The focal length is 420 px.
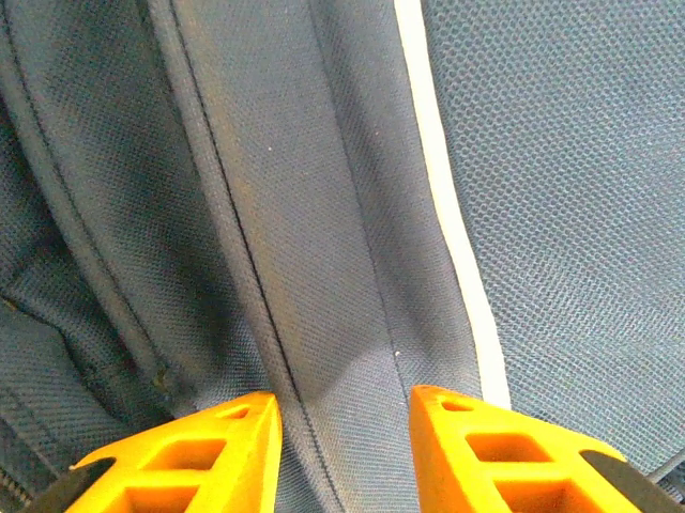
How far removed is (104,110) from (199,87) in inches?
1.05

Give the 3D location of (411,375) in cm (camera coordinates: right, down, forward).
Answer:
(1.9, 3.1, 10.7)

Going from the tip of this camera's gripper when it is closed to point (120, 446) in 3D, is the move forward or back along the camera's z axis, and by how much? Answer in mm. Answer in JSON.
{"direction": "back", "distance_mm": 26}

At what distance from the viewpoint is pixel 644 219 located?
0.12 metres

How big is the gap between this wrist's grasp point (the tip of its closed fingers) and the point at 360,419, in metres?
0.009

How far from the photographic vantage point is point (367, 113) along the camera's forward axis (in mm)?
91

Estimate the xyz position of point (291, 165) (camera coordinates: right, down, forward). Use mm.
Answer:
(-9, -18, 85)

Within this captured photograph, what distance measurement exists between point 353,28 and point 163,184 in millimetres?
52

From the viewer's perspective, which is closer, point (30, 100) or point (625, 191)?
point (30, 100)

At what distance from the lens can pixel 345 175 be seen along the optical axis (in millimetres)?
94

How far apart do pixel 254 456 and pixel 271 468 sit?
0.02 meters

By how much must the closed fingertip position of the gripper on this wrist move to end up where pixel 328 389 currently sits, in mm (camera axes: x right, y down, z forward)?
(-3, -4, -1)

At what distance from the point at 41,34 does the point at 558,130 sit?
115 millimetres

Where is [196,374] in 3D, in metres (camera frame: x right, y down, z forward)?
(-0.033, 0.028, 0.096)

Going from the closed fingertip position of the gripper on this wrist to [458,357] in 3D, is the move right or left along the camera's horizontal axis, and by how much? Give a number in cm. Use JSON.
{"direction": "right", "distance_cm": 3.0}

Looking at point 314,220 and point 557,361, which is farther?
point 557,361

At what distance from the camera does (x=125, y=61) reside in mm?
83

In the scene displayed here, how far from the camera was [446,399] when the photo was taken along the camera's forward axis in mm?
82

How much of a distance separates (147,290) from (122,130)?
0.03m

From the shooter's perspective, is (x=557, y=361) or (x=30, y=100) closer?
(x=30, y=100)

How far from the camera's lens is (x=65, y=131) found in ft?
0.27

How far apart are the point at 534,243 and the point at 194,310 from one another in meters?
0.09

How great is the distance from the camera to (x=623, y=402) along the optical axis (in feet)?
0.43

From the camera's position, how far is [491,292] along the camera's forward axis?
0.344ft

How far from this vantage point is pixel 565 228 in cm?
10.9
